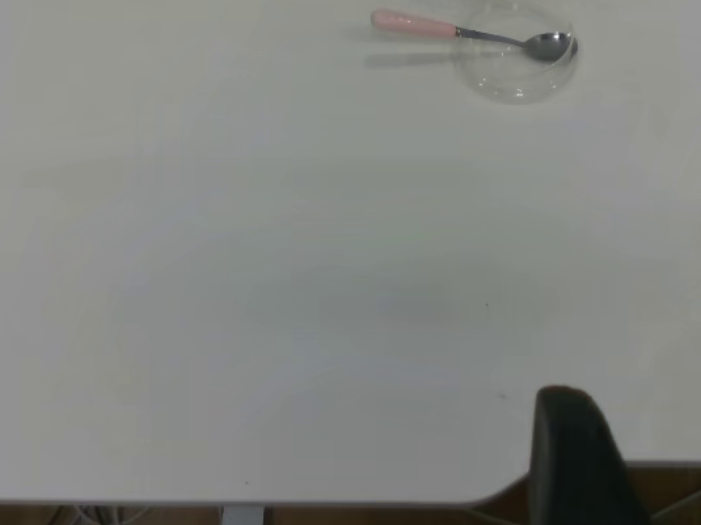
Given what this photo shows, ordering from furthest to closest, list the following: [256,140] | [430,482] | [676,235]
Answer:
[256,140]
[676,235]
[430,482]

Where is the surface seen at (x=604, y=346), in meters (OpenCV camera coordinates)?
(0.153, 0.051, 0.480)

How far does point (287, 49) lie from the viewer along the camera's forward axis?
592 millimetres

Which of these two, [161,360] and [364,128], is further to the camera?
[364,128]

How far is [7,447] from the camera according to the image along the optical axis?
1.573 feet

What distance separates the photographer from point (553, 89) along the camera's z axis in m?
0.560

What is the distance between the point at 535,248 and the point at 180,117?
0.861ft

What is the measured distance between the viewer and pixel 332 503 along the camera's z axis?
1.489ft

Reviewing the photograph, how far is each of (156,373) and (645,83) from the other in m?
0.382

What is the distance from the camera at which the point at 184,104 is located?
0.576 m

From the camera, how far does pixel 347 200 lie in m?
0.534

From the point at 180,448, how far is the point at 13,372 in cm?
11.5

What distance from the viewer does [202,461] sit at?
468 millimetres

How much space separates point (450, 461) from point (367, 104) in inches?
10.06

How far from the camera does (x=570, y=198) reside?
524 mm

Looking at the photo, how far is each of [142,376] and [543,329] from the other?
0.803 ft

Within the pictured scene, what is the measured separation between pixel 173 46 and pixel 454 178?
23.3cm

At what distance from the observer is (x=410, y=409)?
1.548 ft

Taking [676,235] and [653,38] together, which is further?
[653,38]

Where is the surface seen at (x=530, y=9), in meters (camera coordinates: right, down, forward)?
(0.133, -0.187, 0.591)

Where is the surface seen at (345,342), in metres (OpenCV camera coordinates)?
(-0.003, 0.049, 0.492)

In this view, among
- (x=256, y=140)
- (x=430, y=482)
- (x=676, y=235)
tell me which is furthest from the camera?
(x=256, y=140)
